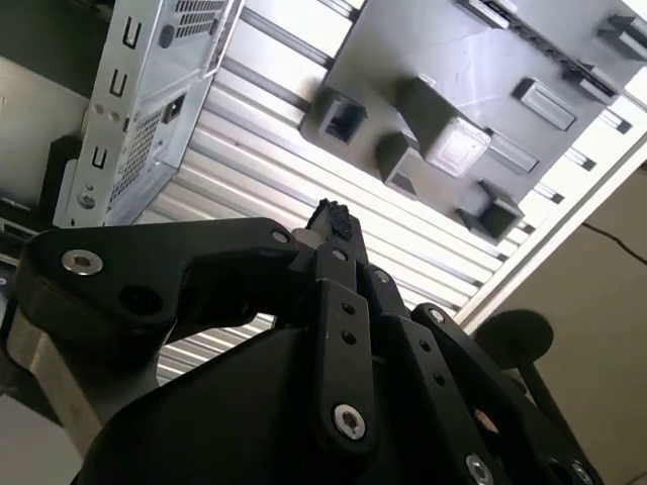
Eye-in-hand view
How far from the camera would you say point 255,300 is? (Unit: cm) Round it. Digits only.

11

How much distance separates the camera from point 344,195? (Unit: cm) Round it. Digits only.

38

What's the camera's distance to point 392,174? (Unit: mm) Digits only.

328

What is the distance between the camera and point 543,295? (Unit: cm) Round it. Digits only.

151

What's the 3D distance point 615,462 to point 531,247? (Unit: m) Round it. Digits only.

2.47

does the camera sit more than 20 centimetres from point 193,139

Yep.

